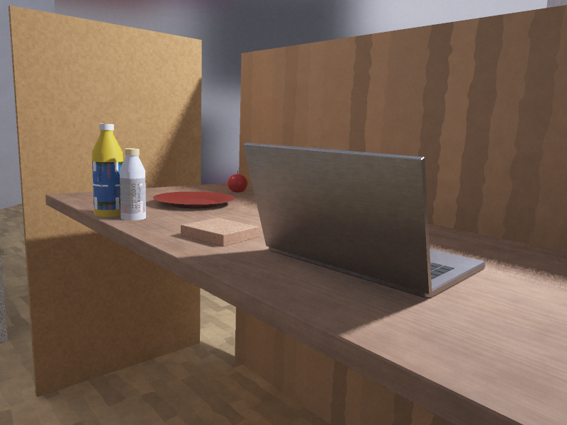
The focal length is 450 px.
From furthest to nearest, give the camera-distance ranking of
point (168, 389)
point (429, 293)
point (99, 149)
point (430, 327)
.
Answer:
point (168, 389), point (99, 149), point (429, 293), point (430, 327)

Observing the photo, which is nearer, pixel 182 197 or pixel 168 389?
pixel 182 197

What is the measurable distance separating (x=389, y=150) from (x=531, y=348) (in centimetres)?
79.5

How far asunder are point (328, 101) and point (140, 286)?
3.284 feet

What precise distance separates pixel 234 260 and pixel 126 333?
120.0 cm

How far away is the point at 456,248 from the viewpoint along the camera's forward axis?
853mm

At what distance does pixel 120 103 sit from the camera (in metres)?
1.572

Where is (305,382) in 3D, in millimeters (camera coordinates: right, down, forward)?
(76, 577, 1538)

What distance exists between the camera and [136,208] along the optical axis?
98.1cm

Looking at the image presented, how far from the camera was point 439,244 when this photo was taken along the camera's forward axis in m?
0.885

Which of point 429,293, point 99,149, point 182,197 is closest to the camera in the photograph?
point 429,293

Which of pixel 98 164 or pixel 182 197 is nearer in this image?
pixel 98 164

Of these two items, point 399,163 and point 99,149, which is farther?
point 99,149

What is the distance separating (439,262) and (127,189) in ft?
2.126

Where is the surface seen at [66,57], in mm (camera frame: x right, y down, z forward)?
(-687, -491, 1435)

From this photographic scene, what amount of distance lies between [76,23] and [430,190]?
3.938 ft

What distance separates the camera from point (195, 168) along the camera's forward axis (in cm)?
181.6

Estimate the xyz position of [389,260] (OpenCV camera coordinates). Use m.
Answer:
(0.143, 0.064, 0.609)

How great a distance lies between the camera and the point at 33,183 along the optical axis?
1.431 metres

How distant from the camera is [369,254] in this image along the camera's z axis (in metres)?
0.629

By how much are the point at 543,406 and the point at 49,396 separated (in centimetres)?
163.5

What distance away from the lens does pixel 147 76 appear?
1.618 m

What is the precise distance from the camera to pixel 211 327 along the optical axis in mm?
2129
